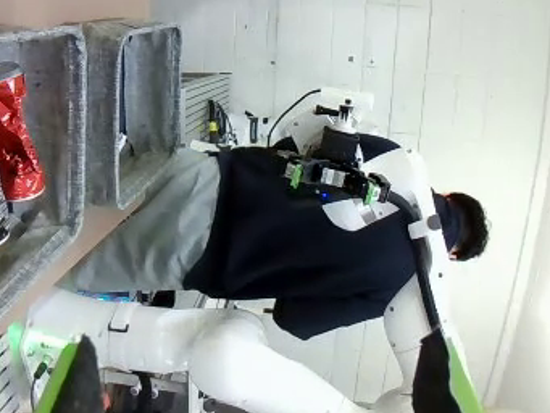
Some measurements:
Tell me how far into the scene the spot at pixel (412, 191) sits, measured from the camera. (in feet) Roughly is fine. -> 3
What's the distance from my viewpoint to the spot at pixel (507, 323) (feet)? Roughly is fine. -> 12
How far apart are the spot at pixel (492, 292) and the spot at pixel (204, 76) in real space, point to point (feet)? Roughly is fine. -> 8
Length of the straight line joining the spot at pixel (108, 83) and the spot at pixel (507, 323) (feet)? Roughly is fine. -> 12
what is distance of the spot at pixel (204, 76) to the camera
(in feet) Roughly is fine. -> 8
